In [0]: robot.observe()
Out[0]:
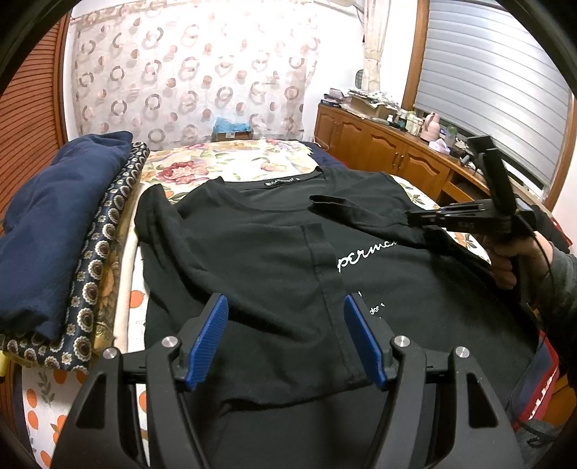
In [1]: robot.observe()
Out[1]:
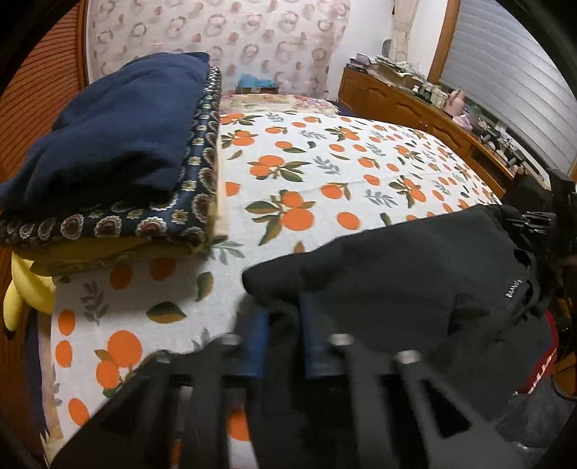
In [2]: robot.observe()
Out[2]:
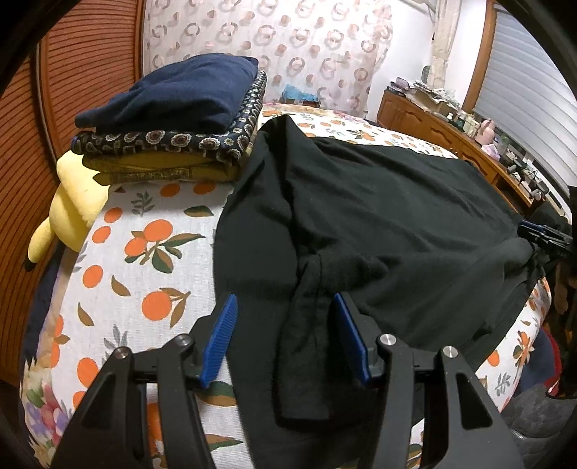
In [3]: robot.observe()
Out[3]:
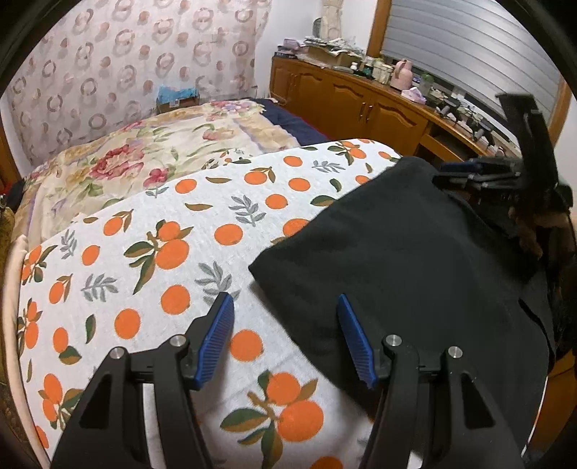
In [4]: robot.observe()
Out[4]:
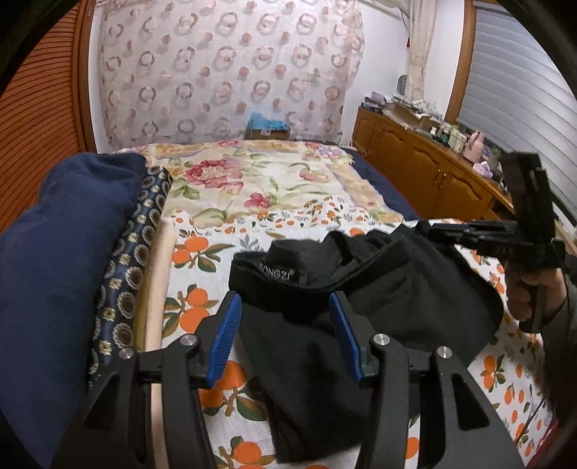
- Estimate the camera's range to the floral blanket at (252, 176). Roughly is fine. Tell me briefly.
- Approximately 903 millimeters.
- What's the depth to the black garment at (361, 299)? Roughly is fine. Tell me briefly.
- 154 millimeters or so.
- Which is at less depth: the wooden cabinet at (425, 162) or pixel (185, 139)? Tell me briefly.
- The wooden cabinet at (425, 162) is in front.
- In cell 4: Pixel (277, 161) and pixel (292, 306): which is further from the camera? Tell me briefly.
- Pixel (277, 161) is the farther one.
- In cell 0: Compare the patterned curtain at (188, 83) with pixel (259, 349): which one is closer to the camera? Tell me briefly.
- That's pixel (259, 349).
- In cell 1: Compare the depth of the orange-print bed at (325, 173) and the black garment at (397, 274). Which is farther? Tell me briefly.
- The orange-print bed, it's more distant.
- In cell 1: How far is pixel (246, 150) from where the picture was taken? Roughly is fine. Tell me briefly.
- I'd say 226 millimeters.
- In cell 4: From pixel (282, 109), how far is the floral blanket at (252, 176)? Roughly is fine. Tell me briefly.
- Close to 1149 millimeters.
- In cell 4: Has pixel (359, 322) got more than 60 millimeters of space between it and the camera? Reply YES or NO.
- YES
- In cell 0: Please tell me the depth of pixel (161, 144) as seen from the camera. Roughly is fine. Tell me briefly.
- Somewhere near 1601 millimeters.
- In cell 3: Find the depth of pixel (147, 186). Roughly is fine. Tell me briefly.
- It's roughly 571 millimeters from the lens.
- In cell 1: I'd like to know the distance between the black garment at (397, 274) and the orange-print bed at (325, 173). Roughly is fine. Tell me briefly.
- It comes to 129 millimeters.
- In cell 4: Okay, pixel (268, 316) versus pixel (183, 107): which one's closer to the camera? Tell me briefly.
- Pixel (268, 316), I think.
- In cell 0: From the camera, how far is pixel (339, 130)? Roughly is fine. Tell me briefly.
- Somewhere near 1815 millimeters.
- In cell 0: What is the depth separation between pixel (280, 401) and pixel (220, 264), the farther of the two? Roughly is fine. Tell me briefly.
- Estimated 70 millimeters.
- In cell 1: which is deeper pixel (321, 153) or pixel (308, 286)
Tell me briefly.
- Pixel (321, 153), I'd say.
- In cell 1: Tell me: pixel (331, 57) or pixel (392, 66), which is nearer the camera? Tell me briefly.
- Pixel (392, 66) is closer.
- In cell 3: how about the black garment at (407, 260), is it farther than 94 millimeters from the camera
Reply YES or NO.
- YES
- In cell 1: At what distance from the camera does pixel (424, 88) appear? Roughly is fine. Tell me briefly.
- Pixel (424, 88) sits about 1257 millimeters away.
